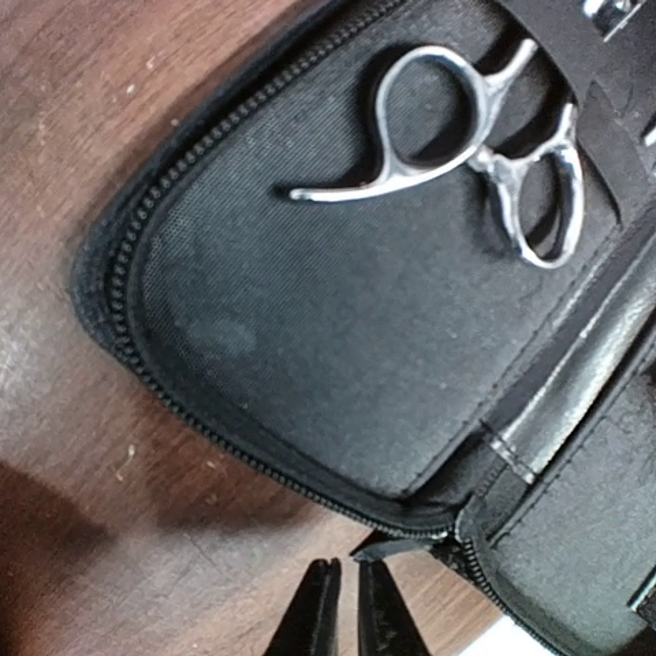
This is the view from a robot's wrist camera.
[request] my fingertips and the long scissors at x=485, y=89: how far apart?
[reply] 4.2 inches
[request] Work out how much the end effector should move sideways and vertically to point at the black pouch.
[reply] right 2.1 inches, up 0.7 inches
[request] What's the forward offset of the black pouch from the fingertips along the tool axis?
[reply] 1.2 inches
